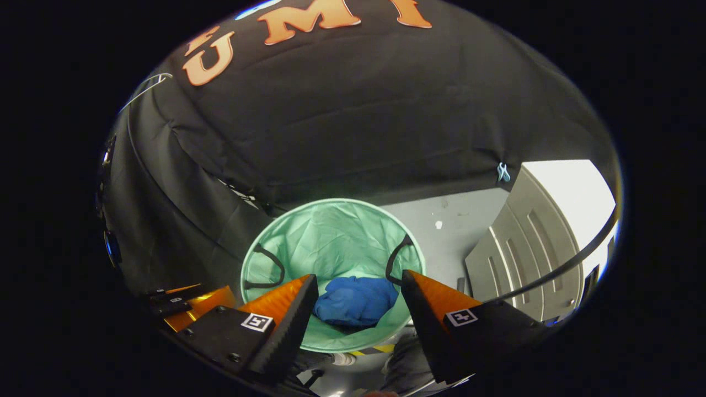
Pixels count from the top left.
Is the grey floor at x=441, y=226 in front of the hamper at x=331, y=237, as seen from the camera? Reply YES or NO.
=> NO.
